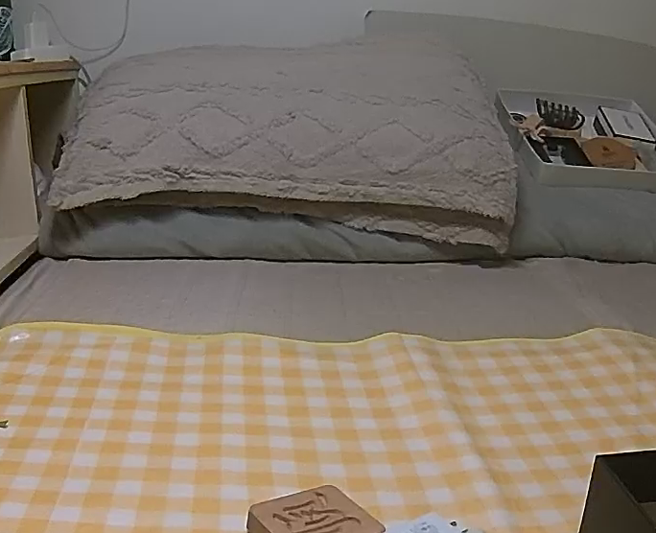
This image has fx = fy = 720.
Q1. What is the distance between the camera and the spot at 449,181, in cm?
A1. 105.6

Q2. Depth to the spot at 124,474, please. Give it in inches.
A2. 19.9

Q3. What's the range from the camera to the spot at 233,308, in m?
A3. 0.875

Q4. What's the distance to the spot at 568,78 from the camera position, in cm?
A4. 140.4

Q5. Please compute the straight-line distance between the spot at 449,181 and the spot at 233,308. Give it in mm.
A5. 390

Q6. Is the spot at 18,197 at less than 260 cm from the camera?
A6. yes

